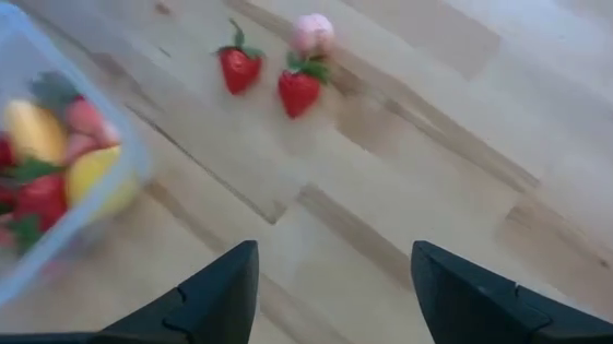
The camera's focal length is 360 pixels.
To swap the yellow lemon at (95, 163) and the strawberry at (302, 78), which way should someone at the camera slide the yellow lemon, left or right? Right.
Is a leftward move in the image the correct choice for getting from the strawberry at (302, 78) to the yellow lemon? Yes.
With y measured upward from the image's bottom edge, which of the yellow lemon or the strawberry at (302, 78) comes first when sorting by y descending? The strawberry.
